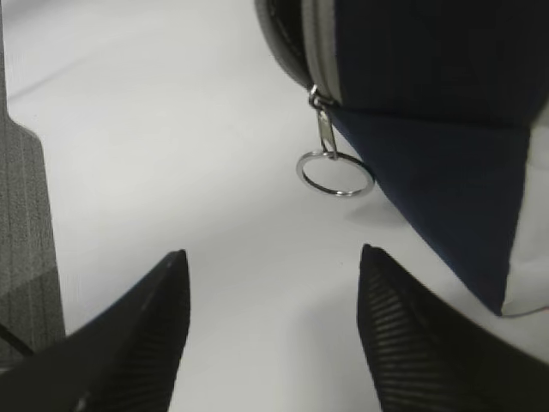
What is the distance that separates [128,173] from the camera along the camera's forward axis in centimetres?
27.4

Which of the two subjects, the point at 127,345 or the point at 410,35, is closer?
the point at 127,345

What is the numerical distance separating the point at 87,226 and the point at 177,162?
6.6 cm

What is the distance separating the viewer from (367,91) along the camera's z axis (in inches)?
4.85

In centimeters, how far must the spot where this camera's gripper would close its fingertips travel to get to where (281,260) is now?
9.4

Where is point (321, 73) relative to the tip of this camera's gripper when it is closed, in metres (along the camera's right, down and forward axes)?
(0.014, -0.060, 0.003)

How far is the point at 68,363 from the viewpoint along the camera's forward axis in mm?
69

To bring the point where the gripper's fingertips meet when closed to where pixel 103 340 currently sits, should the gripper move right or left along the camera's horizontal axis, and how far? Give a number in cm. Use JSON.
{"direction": "left", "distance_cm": 3.0}

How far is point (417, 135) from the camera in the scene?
132 millimetres

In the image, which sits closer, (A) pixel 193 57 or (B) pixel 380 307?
(B) pixel 380 307

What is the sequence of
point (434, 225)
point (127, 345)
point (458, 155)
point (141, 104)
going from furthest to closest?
point (141, 104)
point (434, 225)
point (458, 155)
point (127, 345)

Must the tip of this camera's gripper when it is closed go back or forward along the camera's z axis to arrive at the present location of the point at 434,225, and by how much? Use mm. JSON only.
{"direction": "forward", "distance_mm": 44}

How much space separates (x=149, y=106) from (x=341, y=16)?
0.23m

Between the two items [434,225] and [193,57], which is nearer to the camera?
[434,225]

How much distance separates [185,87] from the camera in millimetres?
305

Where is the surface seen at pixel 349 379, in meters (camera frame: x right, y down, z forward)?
(0.031, 0.079, 0.177)

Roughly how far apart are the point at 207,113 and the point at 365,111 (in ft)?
0.56

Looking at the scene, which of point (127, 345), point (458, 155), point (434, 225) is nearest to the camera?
point (127, 345)

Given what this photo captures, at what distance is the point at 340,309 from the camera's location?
0.19m

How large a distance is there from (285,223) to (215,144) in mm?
77

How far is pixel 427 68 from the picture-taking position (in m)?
0.11

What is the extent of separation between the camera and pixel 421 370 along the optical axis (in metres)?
0.07

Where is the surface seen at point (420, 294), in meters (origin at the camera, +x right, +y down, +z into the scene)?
(0.031, 0.022, 0.091)

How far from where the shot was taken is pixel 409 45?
104mm

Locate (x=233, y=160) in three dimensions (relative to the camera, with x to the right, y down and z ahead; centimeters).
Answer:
(-2.6, -1.9, 25.8)

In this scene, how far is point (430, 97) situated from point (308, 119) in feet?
0.47
